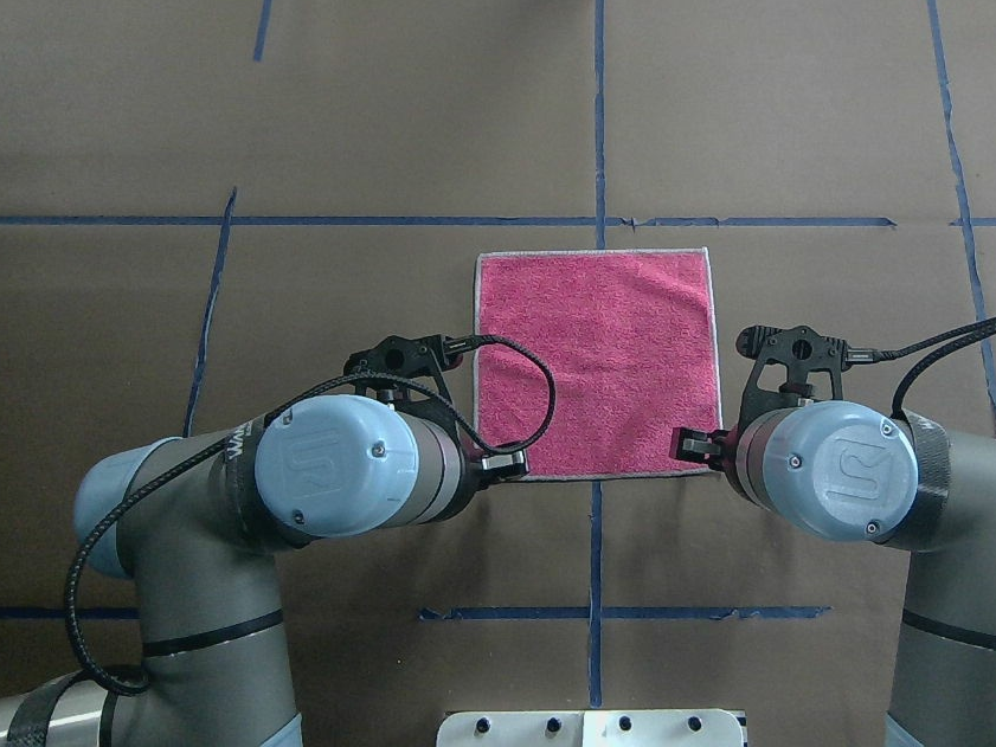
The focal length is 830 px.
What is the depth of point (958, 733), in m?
0.45
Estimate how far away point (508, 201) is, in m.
0.90
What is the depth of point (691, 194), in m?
0.91
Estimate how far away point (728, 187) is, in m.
0.91
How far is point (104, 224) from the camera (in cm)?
89.2
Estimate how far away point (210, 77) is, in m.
0.96
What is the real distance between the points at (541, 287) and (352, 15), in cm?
42.4
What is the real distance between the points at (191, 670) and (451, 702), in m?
0.33
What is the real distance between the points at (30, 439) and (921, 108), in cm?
100.1
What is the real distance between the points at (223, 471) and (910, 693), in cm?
40.7
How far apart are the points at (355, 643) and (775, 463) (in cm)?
46.9
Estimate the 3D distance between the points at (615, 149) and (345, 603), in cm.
54.2
